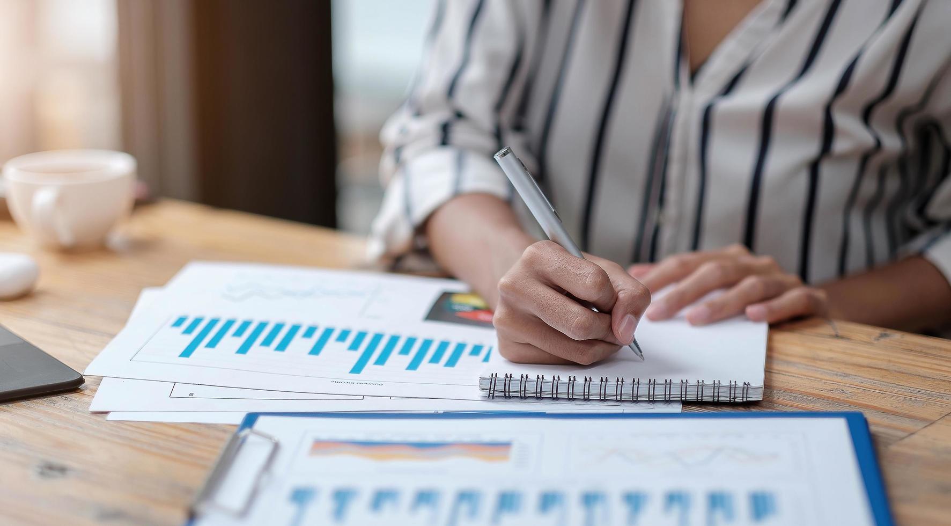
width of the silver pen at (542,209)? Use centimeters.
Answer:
1.1 cm
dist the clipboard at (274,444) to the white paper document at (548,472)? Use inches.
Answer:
5.1 in
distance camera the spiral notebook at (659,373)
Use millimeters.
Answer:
617 mm
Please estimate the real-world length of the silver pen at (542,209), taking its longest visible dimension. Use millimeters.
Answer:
139 mm
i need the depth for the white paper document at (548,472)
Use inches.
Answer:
20.7 in
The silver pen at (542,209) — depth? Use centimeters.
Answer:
64.5 cm
